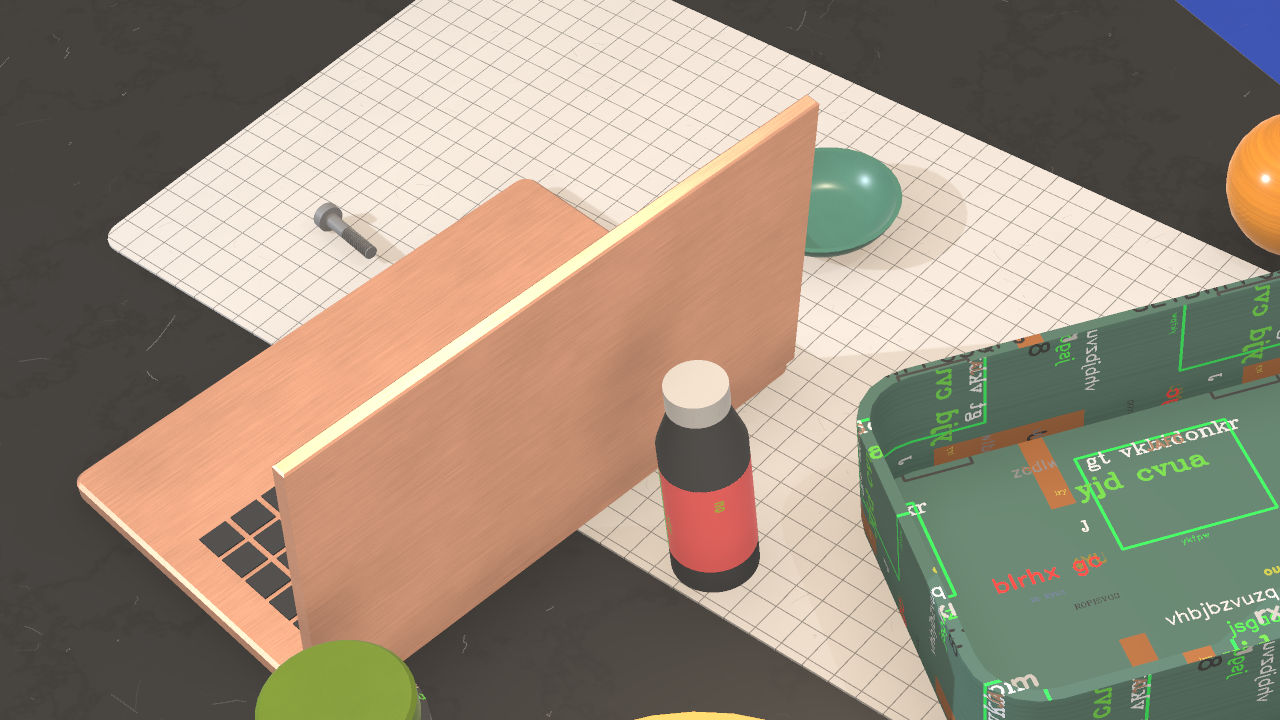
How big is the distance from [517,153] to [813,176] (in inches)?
6.76

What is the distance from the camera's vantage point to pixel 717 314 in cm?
122.0

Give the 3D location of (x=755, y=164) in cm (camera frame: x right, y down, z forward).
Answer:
(5.2, -8.7, 115.5)

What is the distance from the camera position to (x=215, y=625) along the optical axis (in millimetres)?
1237

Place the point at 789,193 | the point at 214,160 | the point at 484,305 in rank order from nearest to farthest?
1. the point at 789,193
2. the point at 484,305
3. the point at 214,160

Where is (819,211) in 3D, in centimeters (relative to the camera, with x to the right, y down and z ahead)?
(9.7, -8.0, 139.3)

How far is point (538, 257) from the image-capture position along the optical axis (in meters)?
1.38

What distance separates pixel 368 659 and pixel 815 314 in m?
0.36

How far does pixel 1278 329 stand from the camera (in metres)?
1.26

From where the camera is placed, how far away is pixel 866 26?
1508 mm

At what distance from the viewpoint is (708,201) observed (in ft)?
3.76

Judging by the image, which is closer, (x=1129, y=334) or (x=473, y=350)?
(x=473, y=350)

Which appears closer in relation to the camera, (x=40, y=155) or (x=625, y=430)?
(x=625, y=430)

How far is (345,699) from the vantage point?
1078mm

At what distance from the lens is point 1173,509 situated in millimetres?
1226

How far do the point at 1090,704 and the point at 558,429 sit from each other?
269mm

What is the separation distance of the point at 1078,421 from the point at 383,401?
1.252ft
